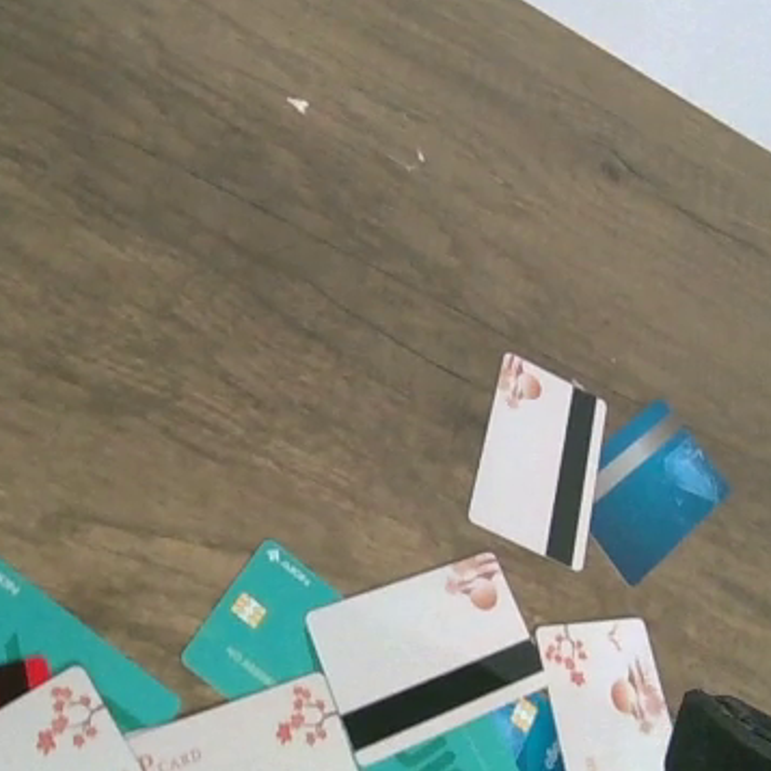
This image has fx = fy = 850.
After a 90-degree clockwise rotation of the image, is the white VIP card near (538,461) positioned below or above the teal card near (251,648)?
A: above
B: below
B
Which way would a fan aimed from the white VIP card near (538,461) at the teal card near (251,648) push the air, right or left as seen by the camera?
A: right
B: left
B
